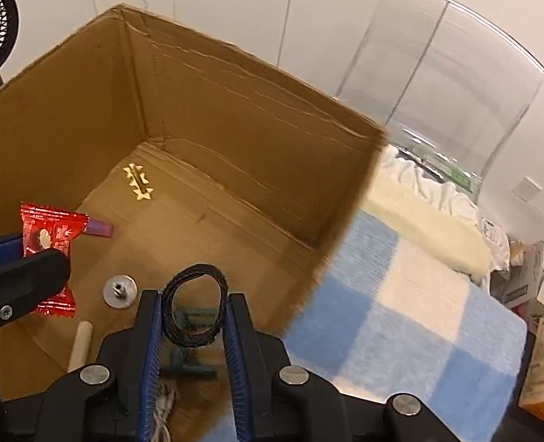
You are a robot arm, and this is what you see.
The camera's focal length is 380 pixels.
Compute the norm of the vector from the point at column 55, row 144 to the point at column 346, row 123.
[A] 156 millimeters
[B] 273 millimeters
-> B
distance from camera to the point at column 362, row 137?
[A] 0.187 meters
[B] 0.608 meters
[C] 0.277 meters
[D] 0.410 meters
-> C
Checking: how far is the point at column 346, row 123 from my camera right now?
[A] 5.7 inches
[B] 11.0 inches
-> B
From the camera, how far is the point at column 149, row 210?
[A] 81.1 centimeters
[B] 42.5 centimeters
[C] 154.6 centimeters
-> B
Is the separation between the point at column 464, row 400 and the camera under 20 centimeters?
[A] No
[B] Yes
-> A
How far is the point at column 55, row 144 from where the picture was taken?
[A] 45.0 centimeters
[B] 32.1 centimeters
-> B
